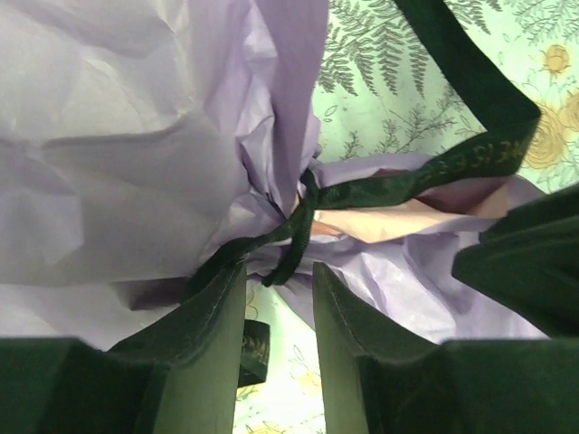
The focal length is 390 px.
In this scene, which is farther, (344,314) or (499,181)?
(499,181)

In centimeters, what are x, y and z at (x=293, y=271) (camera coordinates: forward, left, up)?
(15.3, -0.2, -2.2)

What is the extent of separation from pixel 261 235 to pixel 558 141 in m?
0.22

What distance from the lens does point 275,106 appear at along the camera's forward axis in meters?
0.13

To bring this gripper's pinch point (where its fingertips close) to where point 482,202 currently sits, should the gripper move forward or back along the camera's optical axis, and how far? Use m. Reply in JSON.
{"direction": "forward", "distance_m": 0.021}

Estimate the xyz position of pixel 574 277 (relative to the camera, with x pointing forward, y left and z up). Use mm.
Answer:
(123, -91, -19)

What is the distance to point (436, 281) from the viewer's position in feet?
0.59

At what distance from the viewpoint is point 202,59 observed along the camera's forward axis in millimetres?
99

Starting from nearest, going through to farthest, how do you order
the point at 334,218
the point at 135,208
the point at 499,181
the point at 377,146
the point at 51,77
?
the point at 51,77 < the point at 135,208 < the point at 334,218 < the point at 499,181 < the point at 377,146

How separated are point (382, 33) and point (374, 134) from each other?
6.3 cm

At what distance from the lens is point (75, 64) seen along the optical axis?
0.293ft

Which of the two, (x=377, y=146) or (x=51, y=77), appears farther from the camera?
(x=377, y=146)

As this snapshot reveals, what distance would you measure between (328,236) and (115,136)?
0.288 ft

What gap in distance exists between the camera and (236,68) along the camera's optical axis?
11.5 cm

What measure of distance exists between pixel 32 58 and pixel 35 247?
4.8 cm

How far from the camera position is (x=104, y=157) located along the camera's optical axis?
0.10 m

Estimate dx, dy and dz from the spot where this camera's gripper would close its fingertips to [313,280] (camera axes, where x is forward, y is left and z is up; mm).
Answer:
(-1, -12, -4)

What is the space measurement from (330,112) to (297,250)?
108 mm

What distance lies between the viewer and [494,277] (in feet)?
0.47

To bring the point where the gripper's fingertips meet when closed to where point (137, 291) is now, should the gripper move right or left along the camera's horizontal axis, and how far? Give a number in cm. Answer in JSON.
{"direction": "left", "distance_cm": 4.9}

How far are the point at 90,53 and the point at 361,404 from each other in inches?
3.71

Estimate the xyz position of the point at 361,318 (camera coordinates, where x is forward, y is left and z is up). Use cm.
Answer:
(9.0, -1.7, -2.4)

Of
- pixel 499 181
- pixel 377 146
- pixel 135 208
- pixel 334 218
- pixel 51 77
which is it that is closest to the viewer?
pixel 51 77

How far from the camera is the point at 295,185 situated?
0.14 m

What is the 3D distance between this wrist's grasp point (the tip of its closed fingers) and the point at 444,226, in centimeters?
6.6

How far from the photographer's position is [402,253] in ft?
0.54

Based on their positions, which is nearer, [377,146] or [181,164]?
[181,164]
